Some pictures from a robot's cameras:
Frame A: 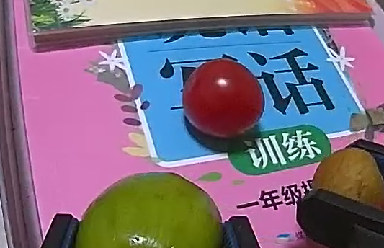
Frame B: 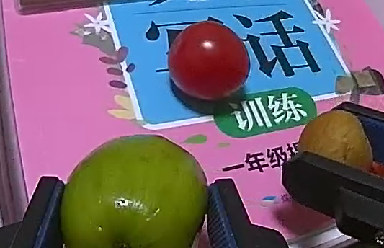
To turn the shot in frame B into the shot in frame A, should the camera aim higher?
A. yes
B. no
A
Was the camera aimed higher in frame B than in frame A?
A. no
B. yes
A
